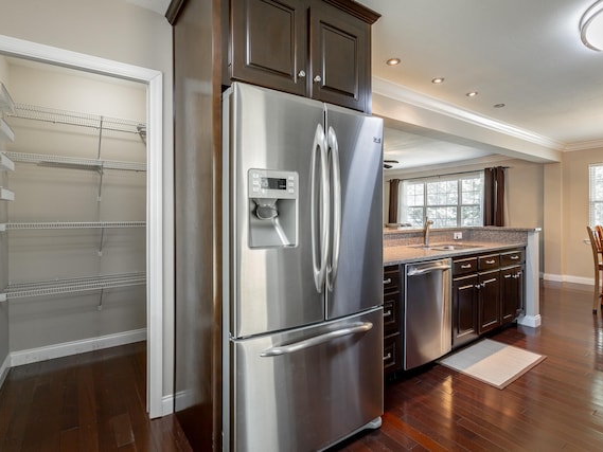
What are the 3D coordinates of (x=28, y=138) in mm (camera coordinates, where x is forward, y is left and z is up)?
(2815, 2336, 752)

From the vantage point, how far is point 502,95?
342cm

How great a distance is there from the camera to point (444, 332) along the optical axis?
272cm

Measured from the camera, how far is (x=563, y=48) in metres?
2.46

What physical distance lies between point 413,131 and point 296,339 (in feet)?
9.51

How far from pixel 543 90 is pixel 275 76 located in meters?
3.15

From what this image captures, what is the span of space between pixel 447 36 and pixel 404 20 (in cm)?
42

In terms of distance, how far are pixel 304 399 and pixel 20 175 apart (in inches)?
117

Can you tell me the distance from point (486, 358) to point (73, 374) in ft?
11.4

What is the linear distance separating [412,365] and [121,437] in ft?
6.56

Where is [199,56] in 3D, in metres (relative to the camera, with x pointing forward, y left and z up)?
(1.62, 0.50, 0.84)

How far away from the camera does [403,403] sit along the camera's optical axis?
2.23m

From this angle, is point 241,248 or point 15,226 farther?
point 15,226

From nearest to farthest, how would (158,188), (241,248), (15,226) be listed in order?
(241,248) < (158,188) < (15,226)

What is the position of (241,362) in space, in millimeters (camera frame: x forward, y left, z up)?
(1449, 267, -605)

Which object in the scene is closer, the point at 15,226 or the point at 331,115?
the point at 331,115

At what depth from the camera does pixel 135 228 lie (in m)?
3.33

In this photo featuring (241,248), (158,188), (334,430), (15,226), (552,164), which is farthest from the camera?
(552,164)

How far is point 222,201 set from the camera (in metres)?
1.49

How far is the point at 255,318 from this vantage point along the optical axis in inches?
57.7

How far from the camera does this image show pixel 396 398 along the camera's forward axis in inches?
90.5

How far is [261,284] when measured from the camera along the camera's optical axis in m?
1.47

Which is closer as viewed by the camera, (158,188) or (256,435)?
(256,435)
